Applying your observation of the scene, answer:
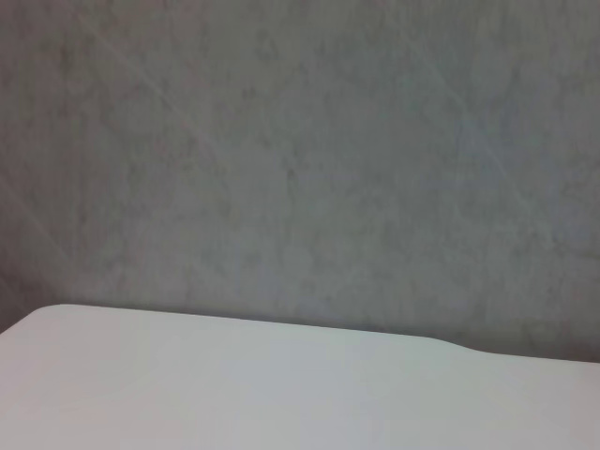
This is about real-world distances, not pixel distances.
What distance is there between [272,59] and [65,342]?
1.001 feet

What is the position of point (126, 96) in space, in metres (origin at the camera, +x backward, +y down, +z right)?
(-0.507, -0.116, -0.148)

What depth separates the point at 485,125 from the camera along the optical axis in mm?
489

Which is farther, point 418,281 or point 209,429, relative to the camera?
point 418,281

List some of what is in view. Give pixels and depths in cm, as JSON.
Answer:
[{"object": "table", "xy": [234, 385], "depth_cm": 45.1}]

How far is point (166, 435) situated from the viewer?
38.8 cm

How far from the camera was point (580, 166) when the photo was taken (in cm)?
49.4

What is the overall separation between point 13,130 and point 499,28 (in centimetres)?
43.3

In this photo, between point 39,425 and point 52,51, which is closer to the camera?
point 39,425

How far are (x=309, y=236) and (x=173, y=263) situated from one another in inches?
5.32

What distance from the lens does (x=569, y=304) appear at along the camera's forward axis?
1.746 ft

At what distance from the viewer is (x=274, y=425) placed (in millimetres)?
403

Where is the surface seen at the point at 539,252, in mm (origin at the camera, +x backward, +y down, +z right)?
(-519, 23, 221)

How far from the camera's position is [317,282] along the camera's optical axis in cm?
54.4

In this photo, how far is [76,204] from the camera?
21.40 inches

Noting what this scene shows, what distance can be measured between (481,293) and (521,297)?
0.037m

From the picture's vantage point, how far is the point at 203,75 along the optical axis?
1.626 feet

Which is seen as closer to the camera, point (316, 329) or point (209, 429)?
point (209, 429)
